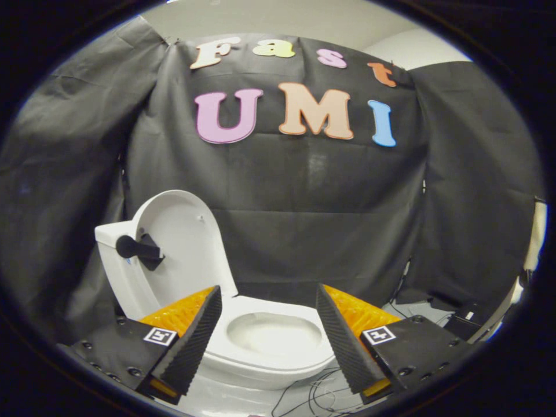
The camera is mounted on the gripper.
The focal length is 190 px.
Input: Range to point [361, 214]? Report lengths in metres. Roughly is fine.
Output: 0.84 m
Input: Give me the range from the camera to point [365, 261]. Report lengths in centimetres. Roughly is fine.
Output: 85 cm
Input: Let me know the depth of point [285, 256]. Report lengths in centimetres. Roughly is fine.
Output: 80 cm
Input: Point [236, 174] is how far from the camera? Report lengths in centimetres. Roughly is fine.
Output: 76 cm
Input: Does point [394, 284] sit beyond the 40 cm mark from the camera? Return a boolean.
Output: true
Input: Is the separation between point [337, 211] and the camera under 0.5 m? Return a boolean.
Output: false
